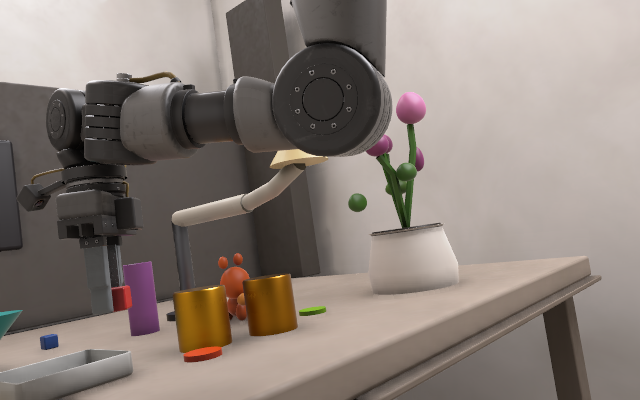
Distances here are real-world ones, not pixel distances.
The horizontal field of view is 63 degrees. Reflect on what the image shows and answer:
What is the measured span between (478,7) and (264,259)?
3.944ft

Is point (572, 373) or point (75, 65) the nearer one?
point (572, 373)

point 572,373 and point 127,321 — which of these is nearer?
point 572,373

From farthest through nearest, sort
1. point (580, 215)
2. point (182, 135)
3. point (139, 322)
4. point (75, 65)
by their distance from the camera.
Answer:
point (75, 65), point (580, 215), point (139, 322), point (182, 135)

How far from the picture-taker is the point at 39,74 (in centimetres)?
190.8

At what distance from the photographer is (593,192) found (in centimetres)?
143.5

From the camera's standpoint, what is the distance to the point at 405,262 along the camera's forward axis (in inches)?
42.19

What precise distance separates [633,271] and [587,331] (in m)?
0.213

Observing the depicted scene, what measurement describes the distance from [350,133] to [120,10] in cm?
207.7

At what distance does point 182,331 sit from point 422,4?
142.4 centimetres

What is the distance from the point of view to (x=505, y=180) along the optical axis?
5.251ft

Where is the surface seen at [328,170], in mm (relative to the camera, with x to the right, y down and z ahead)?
(34, -118, 2086)

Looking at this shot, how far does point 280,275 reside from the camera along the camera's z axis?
2.752 feet

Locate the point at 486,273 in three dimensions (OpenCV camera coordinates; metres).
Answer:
(0.387, 0.171, 1.214)

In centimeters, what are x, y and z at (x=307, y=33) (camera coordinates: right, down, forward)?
(-1.1, -14.5, 45.5)

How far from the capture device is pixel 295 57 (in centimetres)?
45.7

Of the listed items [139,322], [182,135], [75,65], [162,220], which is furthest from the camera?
[75,65]

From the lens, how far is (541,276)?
104.9 cm

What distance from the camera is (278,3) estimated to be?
2092 millimetres

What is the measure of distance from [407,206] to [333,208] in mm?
920

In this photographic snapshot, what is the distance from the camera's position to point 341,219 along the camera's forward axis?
2.052 metres

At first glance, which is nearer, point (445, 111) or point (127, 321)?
point (127, 321)

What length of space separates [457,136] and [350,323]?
3.458 ft
